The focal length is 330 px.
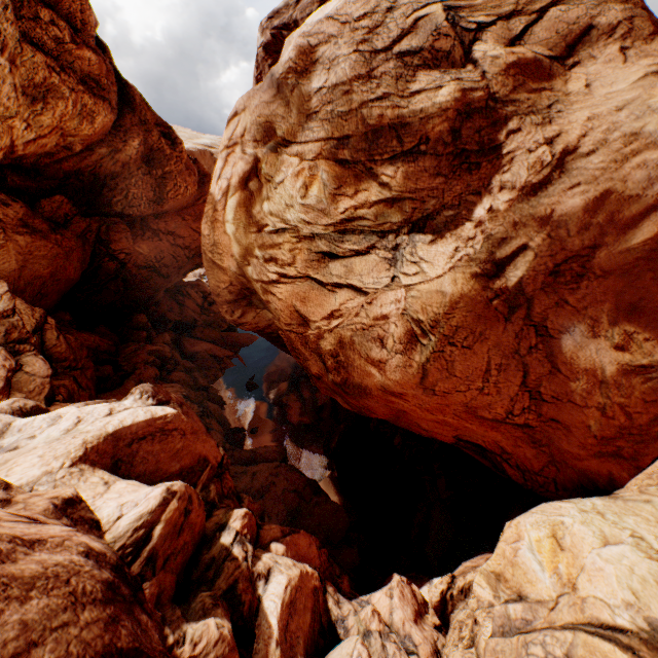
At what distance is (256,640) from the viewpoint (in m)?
8.16

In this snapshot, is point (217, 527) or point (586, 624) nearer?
point (586, 624)

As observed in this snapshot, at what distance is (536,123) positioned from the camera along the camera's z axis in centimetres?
1209

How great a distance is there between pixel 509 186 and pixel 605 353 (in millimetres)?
6692

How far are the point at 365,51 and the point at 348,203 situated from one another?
20.1ft

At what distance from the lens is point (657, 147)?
1021 centimetres

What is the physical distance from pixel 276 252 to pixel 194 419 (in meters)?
8.45

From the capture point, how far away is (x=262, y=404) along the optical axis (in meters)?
36.3

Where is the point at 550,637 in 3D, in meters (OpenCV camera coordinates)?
(4.57, 6.38, 6.79)

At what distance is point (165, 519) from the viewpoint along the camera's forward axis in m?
7.64

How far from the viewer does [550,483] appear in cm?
1299

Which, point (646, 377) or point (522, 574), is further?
point (646, 377)

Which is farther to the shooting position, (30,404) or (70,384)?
(70,384)

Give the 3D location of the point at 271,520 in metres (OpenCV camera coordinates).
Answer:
(-3.24, 10.88, 18.67)

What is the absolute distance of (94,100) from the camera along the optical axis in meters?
21.5

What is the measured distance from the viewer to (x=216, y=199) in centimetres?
1827

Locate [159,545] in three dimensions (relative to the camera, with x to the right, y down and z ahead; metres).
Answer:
(-3.82, 4.88, 7.43)

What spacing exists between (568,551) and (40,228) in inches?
1414

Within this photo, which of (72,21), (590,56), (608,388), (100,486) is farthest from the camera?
(72,21)

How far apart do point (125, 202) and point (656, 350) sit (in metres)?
34.6

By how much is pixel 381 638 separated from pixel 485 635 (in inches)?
122

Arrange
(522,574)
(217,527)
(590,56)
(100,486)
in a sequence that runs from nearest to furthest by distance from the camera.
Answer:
1. (100,486)
2. (522,574)
3. (217,527)
4. (590,56)

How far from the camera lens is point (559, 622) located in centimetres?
710
